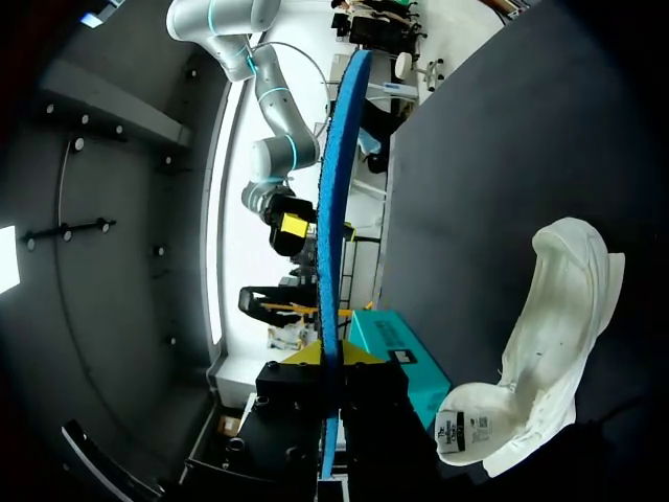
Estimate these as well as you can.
What is the depth value of pixel 290,293? [meters] A rough figure will do.
Approx. 2.5 m

Camera distance of pixel 249,242? [meters] A rough figure will do.
Approx. 3.1 m

Tell me how far into the scene pixel 179,236 sits, measured from the camera. [meters] A rough figure will do.
Approx. 2.6 m

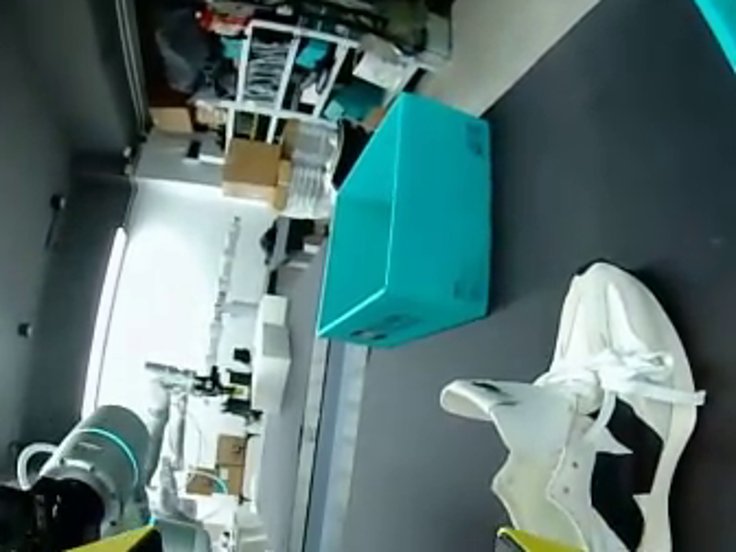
What is the depth value of the lid at pixel 415,224? [meters] A rough figure will do.
Approx. 0.6 m

Camera distance of the shoe at pixel 594,412? [meters] A rough figure will do.
Approx. 0.3 m

Tell me how far into the scene pixel 178,351 sits, measured from the camera. [meters] A rough figure will do.
Approx. 4.4 m

